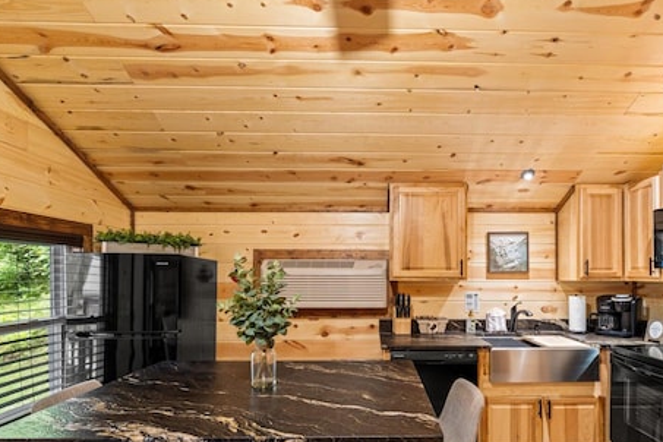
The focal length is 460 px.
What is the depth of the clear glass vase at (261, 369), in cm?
188.2
